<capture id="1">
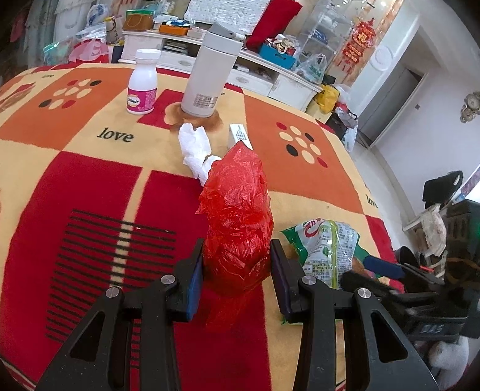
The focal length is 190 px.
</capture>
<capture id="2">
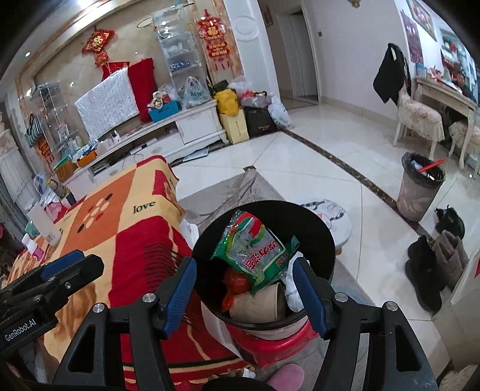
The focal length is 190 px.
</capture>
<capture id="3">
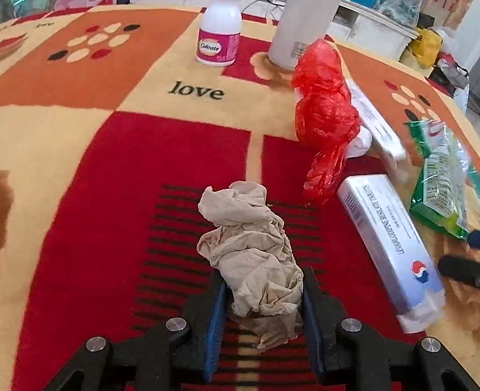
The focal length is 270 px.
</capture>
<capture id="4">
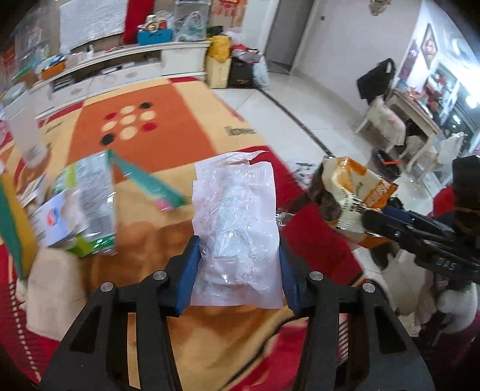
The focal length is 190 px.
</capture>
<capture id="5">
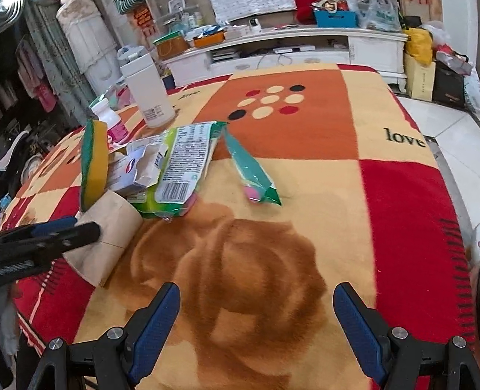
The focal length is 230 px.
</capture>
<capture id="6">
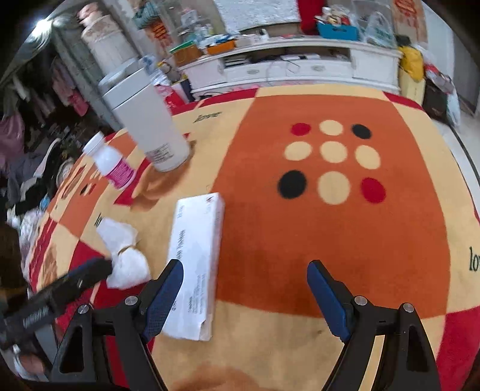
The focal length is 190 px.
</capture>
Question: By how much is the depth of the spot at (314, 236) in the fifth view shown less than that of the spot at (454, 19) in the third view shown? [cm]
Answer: 106.5cm

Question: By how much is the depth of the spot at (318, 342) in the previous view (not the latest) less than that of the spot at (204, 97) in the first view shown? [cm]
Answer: 17.0cm

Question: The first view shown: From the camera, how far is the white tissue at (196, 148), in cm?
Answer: 20.9cm

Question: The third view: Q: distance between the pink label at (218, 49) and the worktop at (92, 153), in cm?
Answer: 18.6cm

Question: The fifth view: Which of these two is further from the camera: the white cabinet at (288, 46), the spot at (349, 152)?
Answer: the white cabinet at (288, 46)

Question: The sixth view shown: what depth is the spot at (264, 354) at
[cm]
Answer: 10.6cm

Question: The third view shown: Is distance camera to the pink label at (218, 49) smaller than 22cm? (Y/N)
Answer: N

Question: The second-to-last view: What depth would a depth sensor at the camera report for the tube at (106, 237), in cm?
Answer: 18.7cm

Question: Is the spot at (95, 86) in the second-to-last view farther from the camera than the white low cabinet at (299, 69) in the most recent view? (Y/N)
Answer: Y

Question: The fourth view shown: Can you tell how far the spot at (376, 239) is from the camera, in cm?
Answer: 14.3cm

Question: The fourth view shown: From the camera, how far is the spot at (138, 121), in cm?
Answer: 29.8cm

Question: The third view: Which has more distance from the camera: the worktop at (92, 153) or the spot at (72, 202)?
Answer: the worktop at (92, 153)

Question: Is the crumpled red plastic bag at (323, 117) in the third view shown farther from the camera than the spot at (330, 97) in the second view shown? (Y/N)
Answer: N

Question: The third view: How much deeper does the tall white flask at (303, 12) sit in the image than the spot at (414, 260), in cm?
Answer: 10.8cm

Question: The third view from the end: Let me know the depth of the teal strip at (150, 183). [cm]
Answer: 20.1cm

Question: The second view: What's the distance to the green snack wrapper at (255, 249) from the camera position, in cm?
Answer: 30.9cm

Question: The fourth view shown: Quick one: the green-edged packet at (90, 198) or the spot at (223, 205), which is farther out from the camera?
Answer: the green-edged packet at (90, 198)

